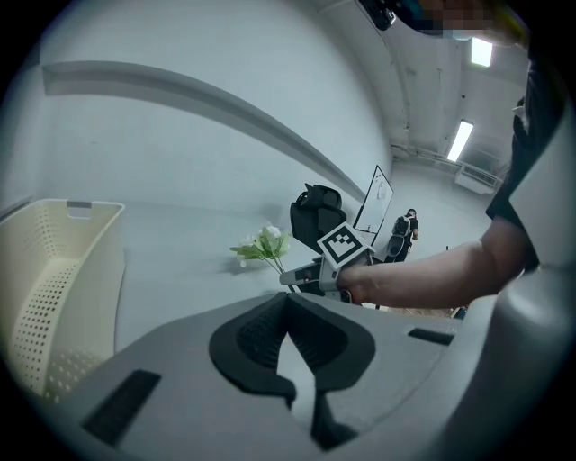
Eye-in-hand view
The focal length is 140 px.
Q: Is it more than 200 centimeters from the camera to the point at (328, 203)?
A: no
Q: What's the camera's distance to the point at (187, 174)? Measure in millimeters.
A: 734 millimeters
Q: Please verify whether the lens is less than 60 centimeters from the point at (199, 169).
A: no
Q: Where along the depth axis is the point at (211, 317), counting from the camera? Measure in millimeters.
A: 65 millimeters
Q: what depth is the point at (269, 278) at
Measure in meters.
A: 0.373 meters
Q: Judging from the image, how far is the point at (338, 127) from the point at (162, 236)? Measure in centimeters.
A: 181.7 centimeters
